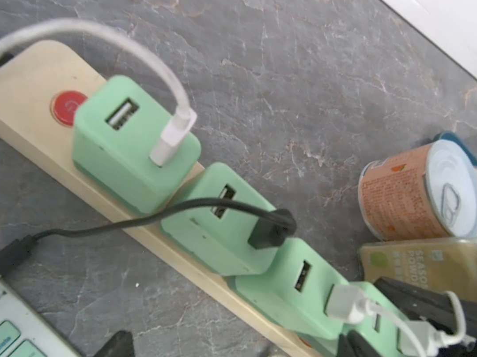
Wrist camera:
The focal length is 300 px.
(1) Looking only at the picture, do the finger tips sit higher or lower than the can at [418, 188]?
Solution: lower
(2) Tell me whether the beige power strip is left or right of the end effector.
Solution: left
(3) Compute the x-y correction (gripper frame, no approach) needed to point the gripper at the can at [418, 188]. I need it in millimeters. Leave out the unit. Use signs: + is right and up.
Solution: (134, -21)
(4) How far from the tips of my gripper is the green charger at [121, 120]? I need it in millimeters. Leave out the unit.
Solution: 79
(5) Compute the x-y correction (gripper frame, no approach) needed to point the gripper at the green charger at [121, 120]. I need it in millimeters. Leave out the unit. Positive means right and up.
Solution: (-41, 56)
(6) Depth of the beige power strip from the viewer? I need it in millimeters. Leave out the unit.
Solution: 135
